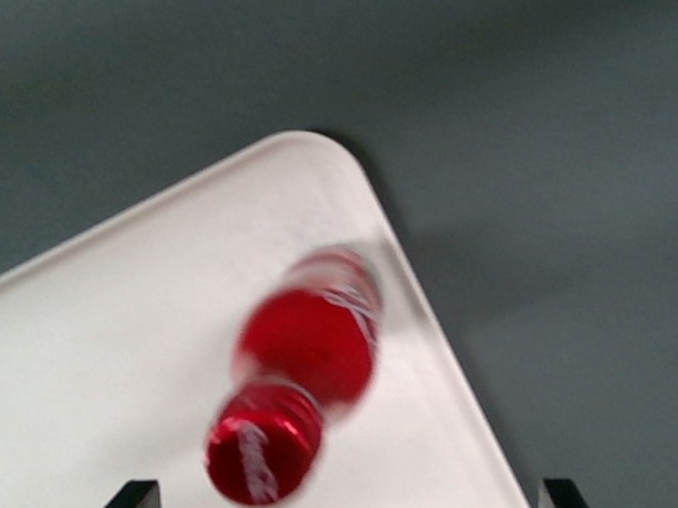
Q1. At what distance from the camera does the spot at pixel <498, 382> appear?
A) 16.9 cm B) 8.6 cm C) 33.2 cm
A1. C) 33.2 cm

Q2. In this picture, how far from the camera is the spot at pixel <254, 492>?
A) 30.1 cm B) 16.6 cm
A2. B) 16.6 cm

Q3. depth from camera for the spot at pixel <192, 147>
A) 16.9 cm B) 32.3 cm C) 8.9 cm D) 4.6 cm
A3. B) 32.3 cm

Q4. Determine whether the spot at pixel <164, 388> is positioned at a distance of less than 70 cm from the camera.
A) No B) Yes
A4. B) Yes

